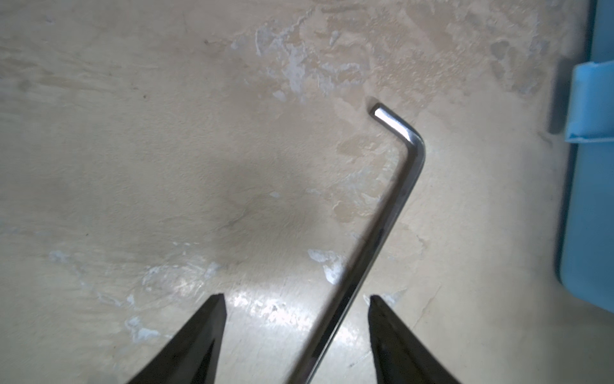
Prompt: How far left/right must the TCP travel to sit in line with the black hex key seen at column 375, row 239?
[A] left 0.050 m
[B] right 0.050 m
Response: B

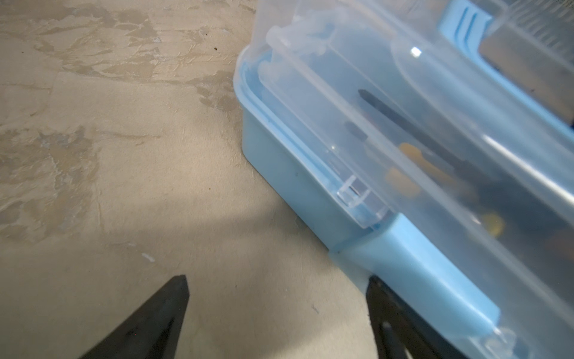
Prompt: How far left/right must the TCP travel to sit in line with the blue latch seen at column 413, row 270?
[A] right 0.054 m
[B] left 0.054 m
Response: A

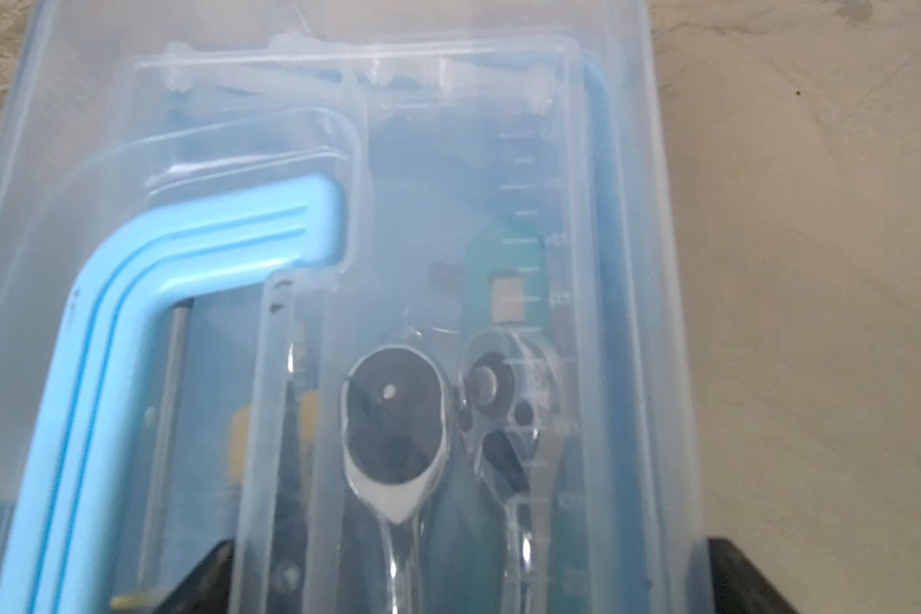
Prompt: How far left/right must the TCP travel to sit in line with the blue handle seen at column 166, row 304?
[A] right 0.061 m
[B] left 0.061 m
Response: B

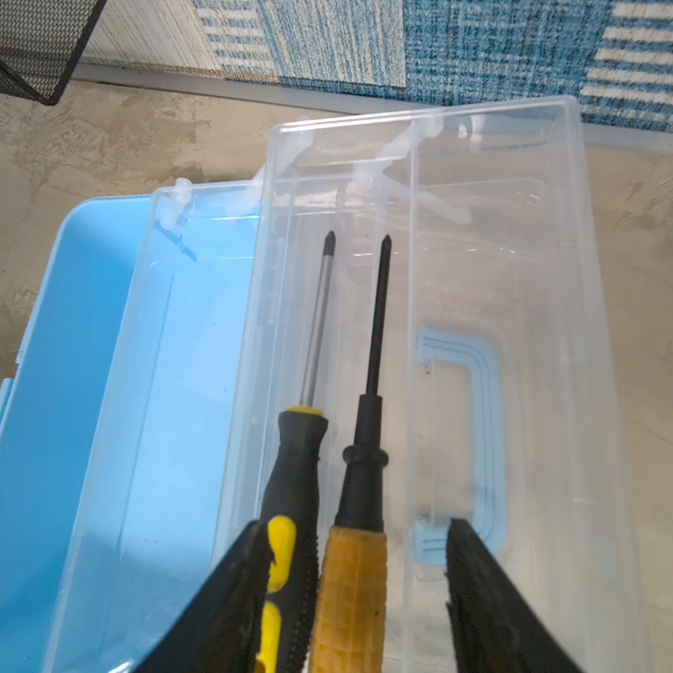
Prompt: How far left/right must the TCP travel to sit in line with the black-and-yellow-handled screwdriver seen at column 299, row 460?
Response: left 0.019 m

